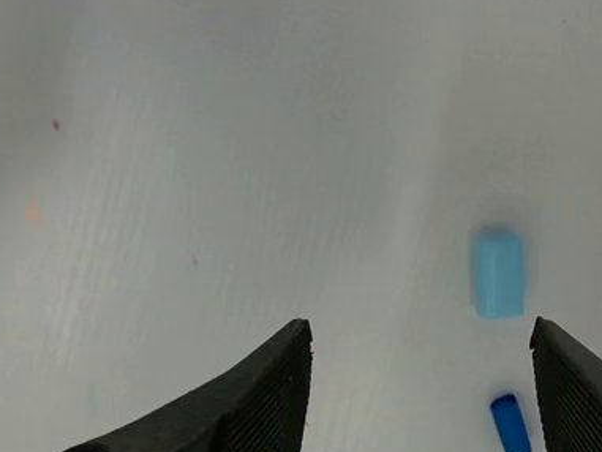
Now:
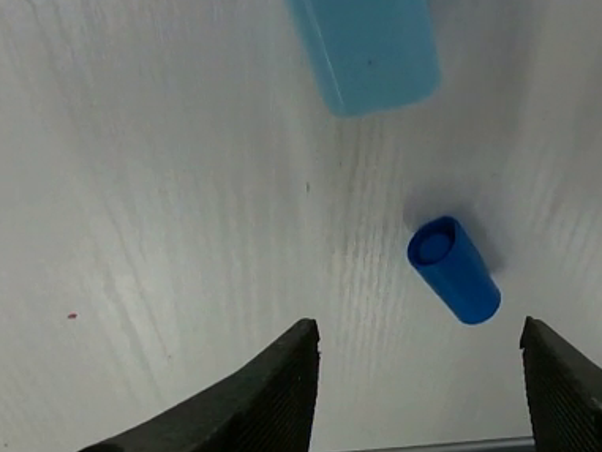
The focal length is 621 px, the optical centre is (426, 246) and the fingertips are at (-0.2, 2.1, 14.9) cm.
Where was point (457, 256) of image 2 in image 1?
[515, 411]
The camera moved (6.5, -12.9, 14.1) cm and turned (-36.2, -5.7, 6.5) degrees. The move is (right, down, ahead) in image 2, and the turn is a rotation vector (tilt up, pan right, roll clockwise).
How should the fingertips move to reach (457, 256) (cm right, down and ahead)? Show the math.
In image 1: (515, 411)
Lens distortion: small
With the camera's turn undone = (515, 411) rotated by (36.2, 5.7, -6.5) degrees = (582, -13)
Shift in y = -13 − 256 = -269 px
Pixels from centre = -13 − 246 = -259 px
Depth = (focal length × move down − pixels from centre × move ahead) / shift = (621 × (-12.9) − (-259) × 14.1) / (-269) = (-8010.9 − (-3651.9)) / (-269) = -4359 / (-269) = 16.2 cm
Right of the camera = (x − centre x) × depth / focal length = (457 − 426) × 16.2 / 621 = 0.8 cm
Down from the camera = (y − centre y) × depth / focal length = (256 − 246) × 16.2 / 621 = 0.3 cm
From the fingertips = (right, down, depth) − fingertips = (0.8, 0.3, 16.2) − (-0.2, 2.1, 14.9) = (1.0, -1.8, 1.3) cm
Between the fingers? no
